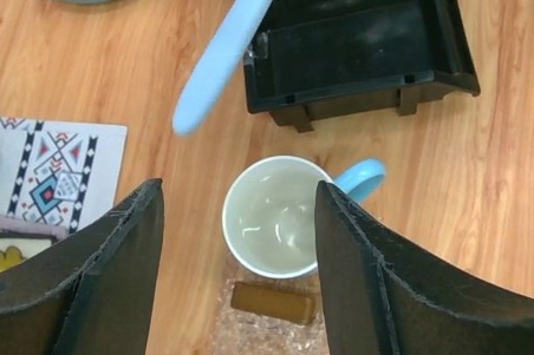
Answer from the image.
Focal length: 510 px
[INFO] gripper advance needed to reach the blue handle near 360,179: 11.0 cm.
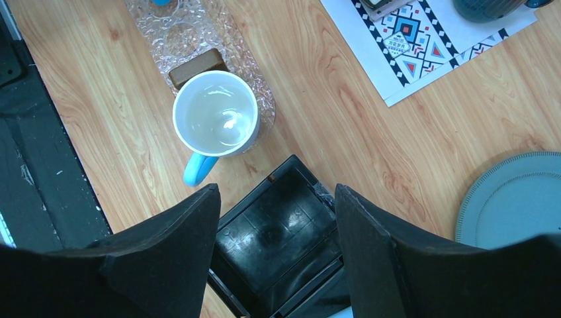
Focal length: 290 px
[INFO] gripper advance needed to reach the grey-blue round plate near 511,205: 10.3 cm.
